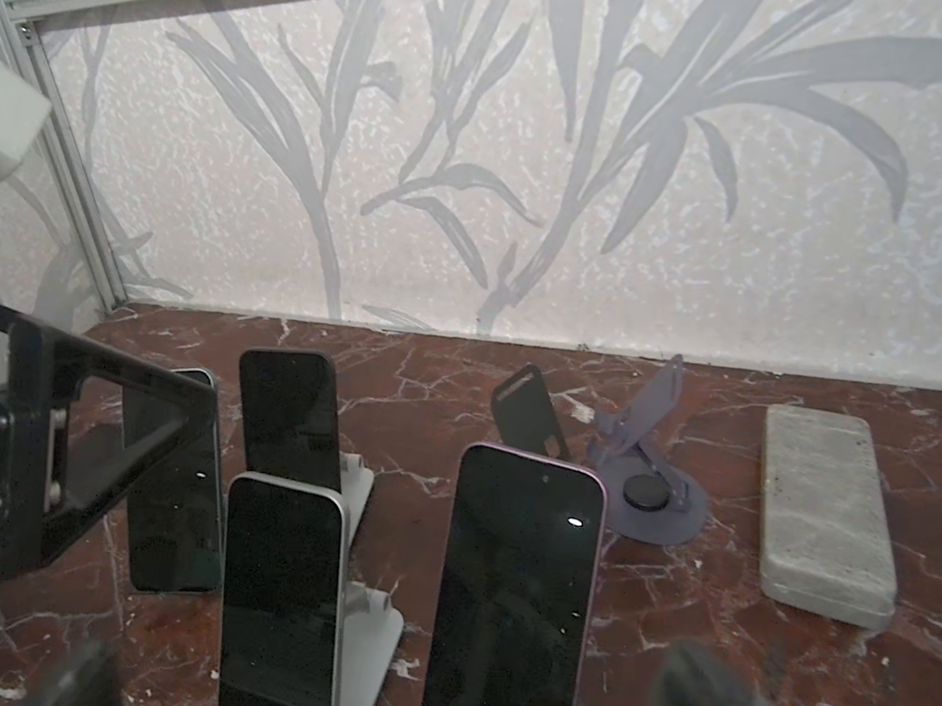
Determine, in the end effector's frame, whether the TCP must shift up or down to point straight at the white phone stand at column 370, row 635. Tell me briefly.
It's down.

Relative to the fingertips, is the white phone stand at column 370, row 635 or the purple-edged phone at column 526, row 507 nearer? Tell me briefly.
The purple-edged phone is nearer.

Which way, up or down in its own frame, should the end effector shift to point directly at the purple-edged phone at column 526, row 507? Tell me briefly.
It's down in the gripper's frame.

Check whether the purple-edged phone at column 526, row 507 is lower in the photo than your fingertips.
No.

